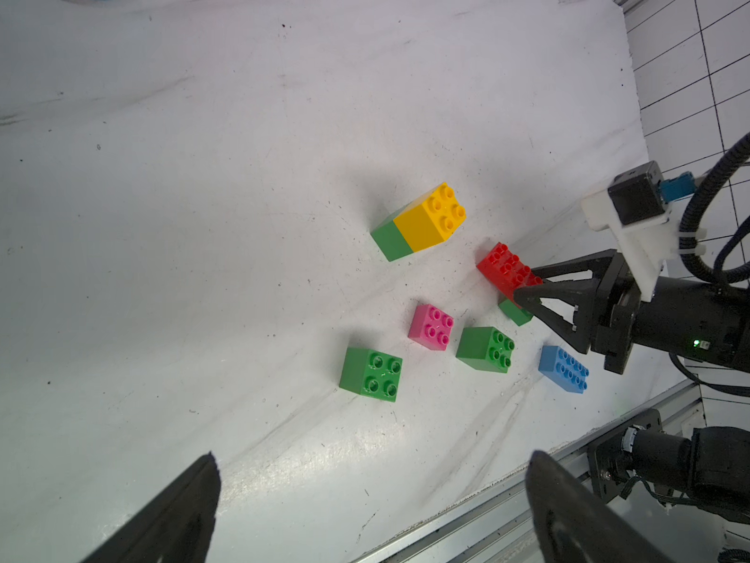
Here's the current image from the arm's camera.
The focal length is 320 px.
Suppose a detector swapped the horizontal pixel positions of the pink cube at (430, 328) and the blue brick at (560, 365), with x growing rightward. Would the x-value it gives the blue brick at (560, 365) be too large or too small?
too small
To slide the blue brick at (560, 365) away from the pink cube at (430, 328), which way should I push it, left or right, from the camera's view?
right
